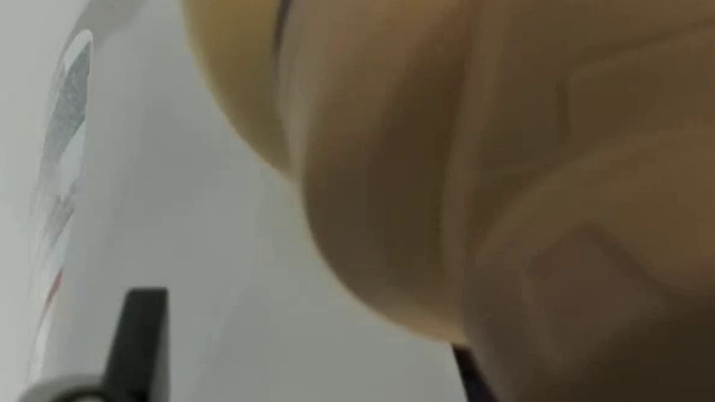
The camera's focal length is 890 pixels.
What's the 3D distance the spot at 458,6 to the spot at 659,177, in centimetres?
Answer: 2.5 cm
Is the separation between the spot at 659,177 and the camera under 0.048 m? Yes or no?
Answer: no
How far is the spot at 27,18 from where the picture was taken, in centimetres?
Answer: 32.0 cm
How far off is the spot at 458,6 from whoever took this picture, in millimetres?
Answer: 85 mm
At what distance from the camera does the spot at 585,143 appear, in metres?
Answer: 0.090 m
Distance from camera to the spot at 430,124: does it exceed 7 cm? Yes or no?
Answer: yes
